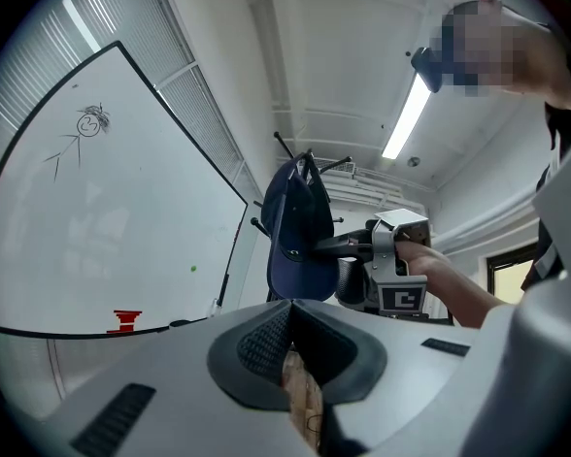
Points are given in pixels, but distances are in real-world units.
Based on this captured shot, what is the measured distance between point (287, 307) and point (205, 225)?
79.3cm

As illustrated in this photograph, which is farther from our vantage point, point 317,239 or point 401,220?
point 317,239

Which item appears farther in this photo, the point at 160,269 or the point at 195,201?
the point at 195,201

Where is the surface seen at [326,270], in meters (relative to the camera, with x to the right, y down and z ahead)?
(0.065, 0.067, 0.221)

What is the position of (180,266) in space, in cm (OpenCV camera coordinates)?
(-50.3, 18.1, 61.0)

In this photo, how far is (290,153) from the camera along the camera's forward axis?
47.9cm

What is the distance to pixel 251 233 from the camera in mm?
2183

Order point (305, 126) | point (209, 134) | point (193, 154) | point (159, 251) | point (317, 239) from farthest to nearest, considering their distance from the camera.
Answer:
point (305, 126) → point (209, 134) → point (193, 154) → point (159, 251) → point (317, 239)

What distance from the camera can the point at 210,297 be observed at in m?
0.829

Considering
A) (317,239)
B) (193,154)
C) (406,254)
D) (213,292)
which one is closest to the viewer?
(406,254)

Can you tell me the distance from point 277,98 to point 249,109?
708 mm

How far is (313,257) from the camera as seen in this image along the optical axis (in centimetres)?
24.0

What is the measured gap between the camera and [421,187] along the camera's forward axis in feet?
6.903

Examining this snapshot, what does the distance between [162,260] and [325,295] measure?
0.664 metres

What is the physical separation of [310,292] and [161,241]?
24.83 inches

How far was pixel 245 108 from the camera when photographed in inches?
52.35

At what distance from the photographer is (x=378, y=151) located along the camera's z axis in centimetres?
197.0

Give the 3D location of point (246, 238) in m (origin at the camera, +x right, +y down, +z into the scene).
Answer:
(-0.563, 0.139, 2.063)

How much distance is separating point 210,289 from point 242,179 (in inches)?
50.76

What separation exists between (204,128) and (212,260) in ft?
3.406

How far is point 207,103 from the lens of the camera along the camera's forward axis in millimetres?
890

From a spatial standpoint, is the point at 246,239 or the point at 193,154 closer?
the point at 193,154

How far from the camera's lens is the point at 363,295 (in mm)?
171
